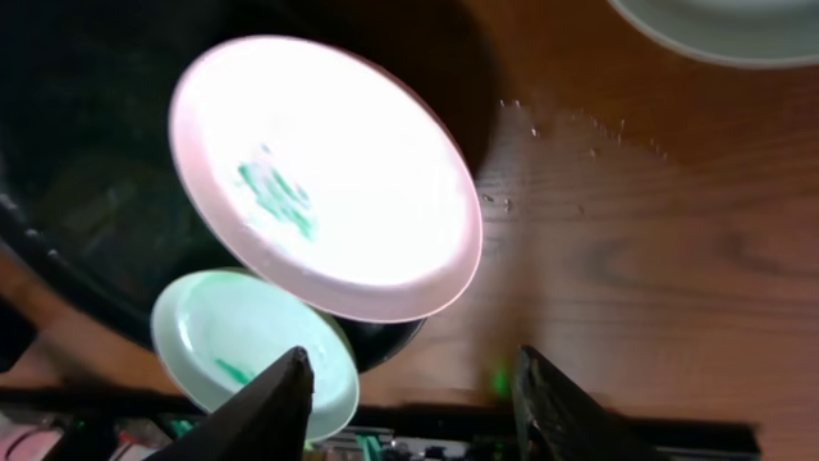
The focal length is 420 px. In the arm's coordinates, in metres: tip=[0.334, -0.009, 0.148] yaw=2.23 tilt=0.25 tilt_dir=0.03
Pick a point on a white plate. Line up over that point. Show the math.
White plate: at (325, 173)
Spot straight below the gripper: (446, 149)
Gap right in the image ≈ -0.073 m
Gap up in the image ≈ -0.036 m
Image right, in the arm's axes = (cos(yaw), sin(yaw)) = (cos(2.23), sin(2.23)) = (-0.612, 0.790)
Image up, in the arm's axes = (-sin(yaw), cos(yaw)) = (-0.790, -0.612)
Move = gap right * image right + gap up * image up = -0.073 * (-0.612, 0.790) + (-0.036) * (-0.790, -0.612) = (0.073, -0.036) m
New position = tip + move = (0.334, -0.009) + (0.073, -0.036) = (0.407, -0.045) m
Distance to move = sqrt(0.073^2 + (-0.036)^2) = 0.081 m
Already lined up (within 0.02 m)? 0.081 >= 0.02, so no
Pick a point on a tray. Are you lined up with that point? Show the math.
Tray: at (77, 192)
Spot straight below the gripper: (446, 149)
Gap right in the image ≈ -0.276 m
Gap up in the image ≈ -0.075 m
Image right, in the arm's axes = (cos(yaw), sin(yaw)) = (cos(2.23), sin(2.23)) = (-0.612, 0.790)
Image up, in the arm's axes = (-sin(yaw), cos(yaw)) = (-0.790, -0.612)
Move = gap right * image right + gap up * image up = -0.276 * (-0.612, 0.790) + (-0.075) * (-0.790, -0.612) = (0.228, -0.172) m
New position = tip + move = (0.334, -0.009) + (0.228, -0.172) = (0.562, -0.181) m
Distance to move = sqrt(0.228^2 + (-0.172)^2) = 0.286 m
Lined up (within 0.02 m)? 0.286 >= 0.02, so no
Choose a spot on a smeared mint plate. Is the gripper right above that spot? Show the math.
Smeared mint plate: at (237, 339)
Spot straight below the gripper: (446, 149)
Gap right in the image ≈ -0.172 m
Gap up in the image ≈ -0.206 m
Image right, in the arm's axes = (cos(yaw), sin(yaw)) = (cos(2.23), sin(2.23)) = (-0.612, 0.790)
Image up, in the arm's axes = (-sin(yaw), cos(yaw)) = (-0.790, -0.612)
Move = gap right * image right + gap up * image up = -0.172 * (-0.612, 0.790) + (-0.206) * (-0.790, -0.612) = (0.268, -0.010) m
New position = tip + move = (0.334, -0.009) + (0.268, -0.010) = (0.602, -0.019) m
Distance to move = sqrt(0.268^2 + (-0.010)^2) = 0.268 m
Lined up (within 0.02 m)? 0.268 >= 0.02, so no
